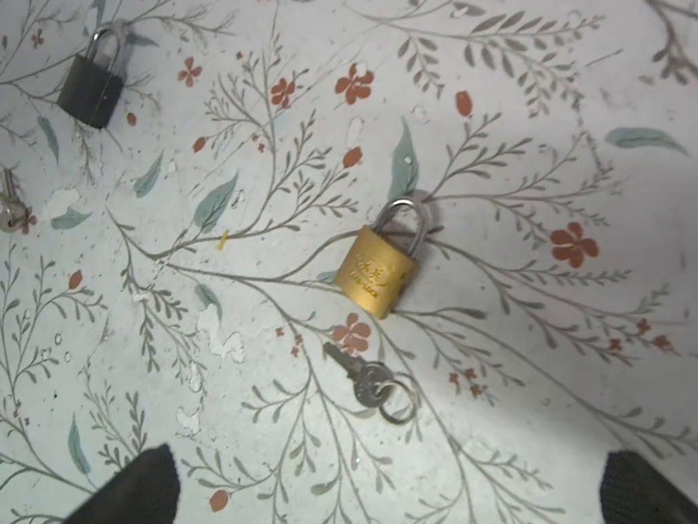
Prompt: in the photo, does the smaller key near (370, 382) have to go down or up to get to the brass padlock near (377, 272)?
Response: Up.

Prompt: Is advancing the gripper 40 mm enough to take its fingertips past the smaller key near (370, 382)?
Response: No.

